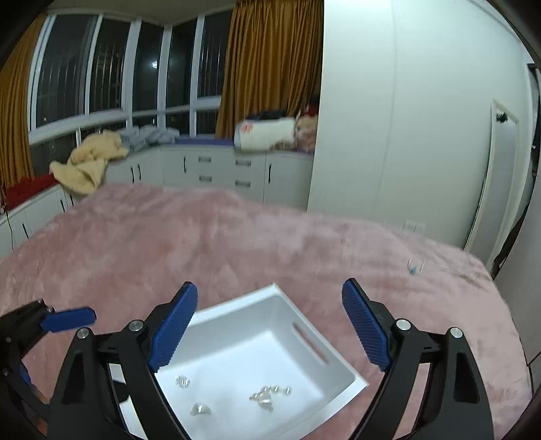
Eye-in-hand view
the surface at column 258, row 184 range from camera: 1.584 m.
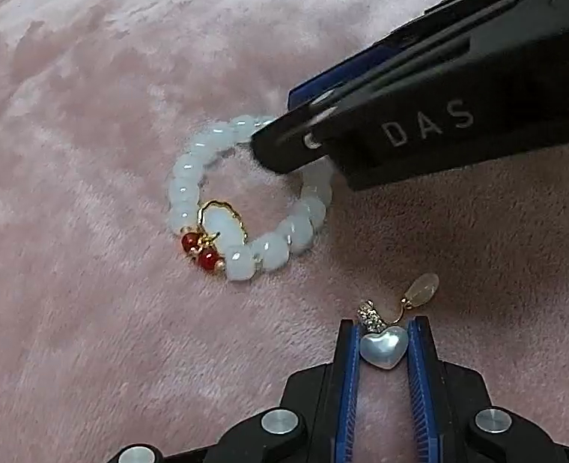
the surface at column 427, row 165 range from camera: 0.080 m.
